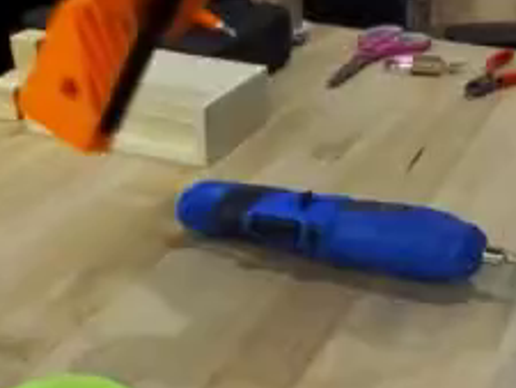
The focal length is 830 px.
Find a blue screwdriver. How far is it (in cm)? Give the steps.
Pixel: (402, 239)
Edge pixels: (176, 208), (515, 257)
Apparent size = √((515 − 176)² + (257 − 208)²) = 343 px
True size ≈ 22.9 cm
Depth = focal length × true size ÷ apparent size = 830 × 22.9 ÷ 343 = 55.4 cm
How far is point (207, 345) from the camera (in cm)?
47.5
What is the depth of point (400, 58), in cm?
89.9
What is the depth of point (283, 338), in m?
0.48
